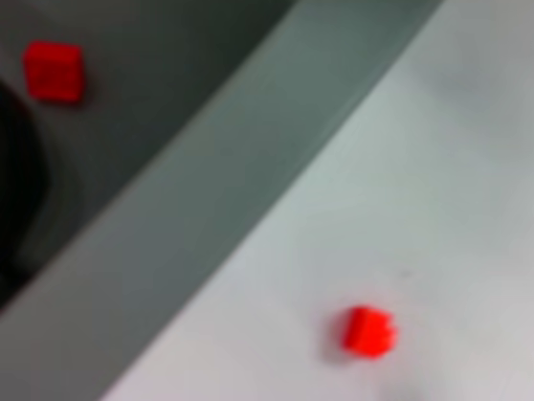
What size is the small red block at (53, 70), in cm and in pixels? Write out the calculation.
Real span ≈ 1.9 cm
Edge pixels: (51, 100), (56, 43)
Apparent span = √((56 - 51)² + (100 - 43)²) = 57 px
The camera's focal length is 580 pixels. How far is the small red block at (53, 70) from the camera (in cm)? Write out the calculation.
Distance = focal length × real span / apparent span = 580 × 1.9 / 57 = 19.3 cm
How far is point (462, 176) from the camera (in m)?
0.224
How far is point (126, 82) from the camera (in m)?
0.205
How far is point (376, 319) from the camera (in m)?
0.198
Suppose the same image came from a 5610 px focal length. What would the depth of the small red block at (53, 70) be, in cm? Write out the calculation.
Distance = focal length × real span / apparent span = 5610 × 1.9 / 57 = 187.0 cm
